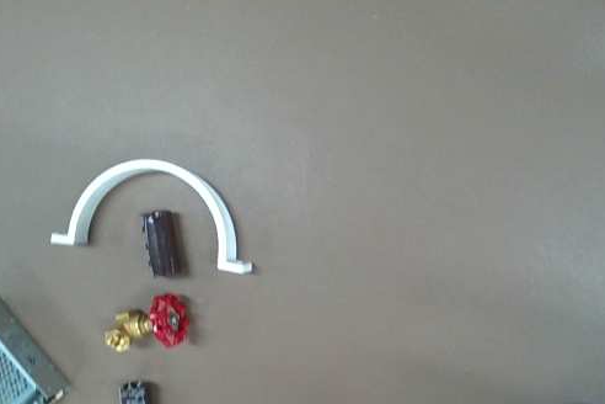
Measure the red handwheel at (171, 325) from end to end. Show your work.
True size ~ 4.8 cm
Opposite edges: (165, 295), (175, 345)
Size in pixels = sqrt((175 - 165)**2 + (345 - 295)**2) = 51 px
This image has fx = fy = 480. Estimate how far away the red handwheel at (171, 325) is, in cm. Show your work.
Distance = focal length * true size / size in pixels = 480 * 4.8 / 51 = 45.2 cm
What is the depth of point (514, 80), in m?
0.417
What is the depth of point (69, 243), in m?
0.462
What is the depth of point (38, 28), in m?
0.470
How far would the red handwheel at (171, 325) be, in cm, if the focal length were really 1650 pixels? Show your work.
Distance = focal length * true size / size in pixels = 1650 * 4.8 / 51 = 155.3 cm
